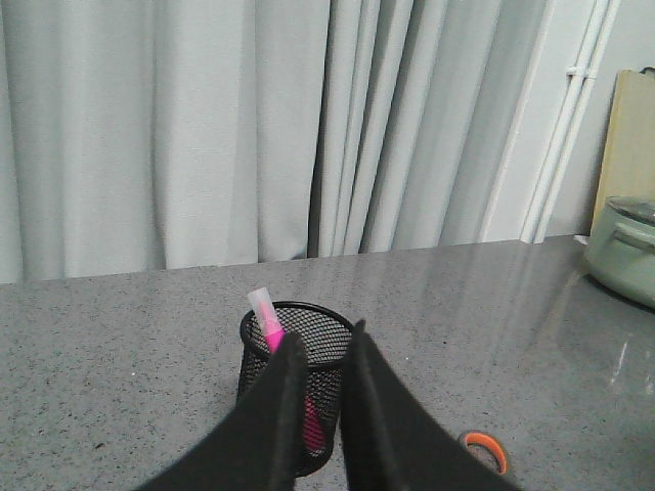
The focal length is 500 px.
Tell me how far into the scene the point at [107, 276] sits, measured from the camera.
Around 598 millimetres.
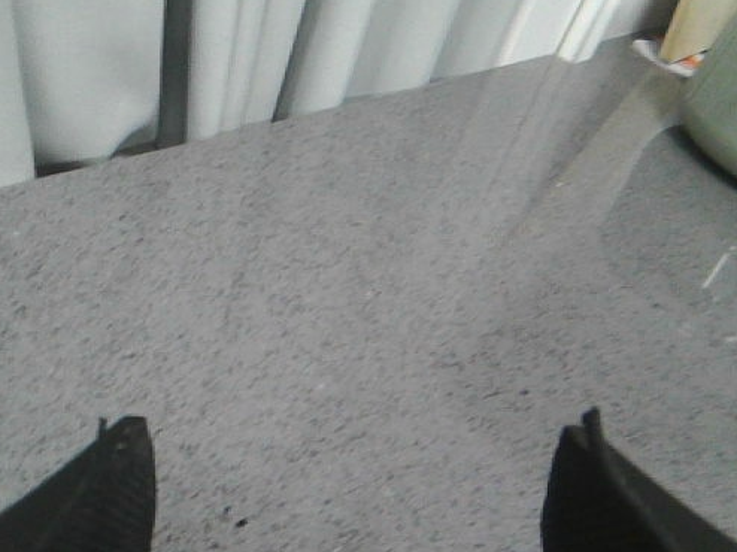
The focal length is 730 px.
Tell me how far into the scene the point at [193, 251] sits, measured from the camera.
Around 385 millimetres.
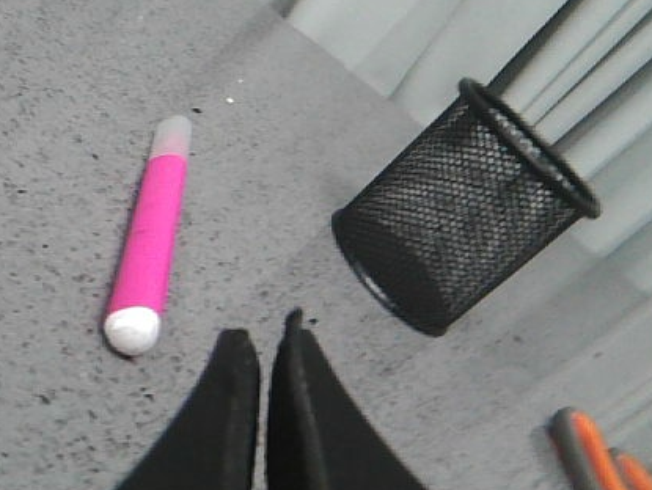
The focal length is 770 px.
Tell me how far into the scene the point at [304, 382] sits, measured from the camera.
Around 97 millimetres.
